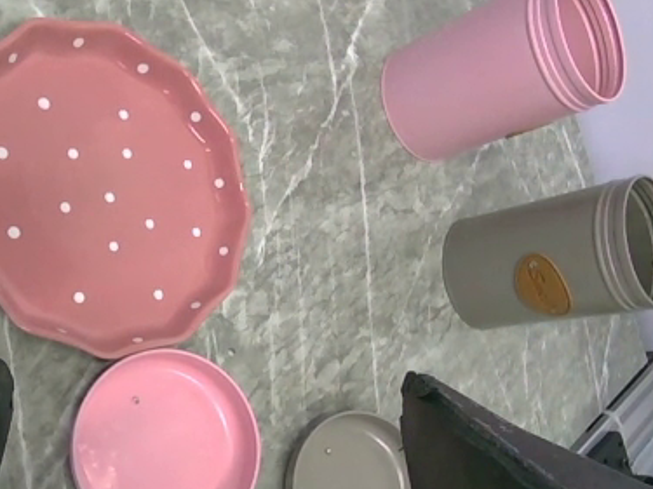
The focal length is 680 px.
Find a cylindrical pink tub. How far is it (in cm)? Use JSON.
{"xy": [530, 60], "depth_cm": 48.3}
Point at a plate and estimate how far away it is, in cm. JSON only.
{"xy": [87, 167], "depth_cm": 39.8}
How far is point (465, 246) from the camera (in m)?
0.589
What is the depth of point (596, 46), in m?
0.537
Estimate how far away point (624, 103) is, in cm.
80.4
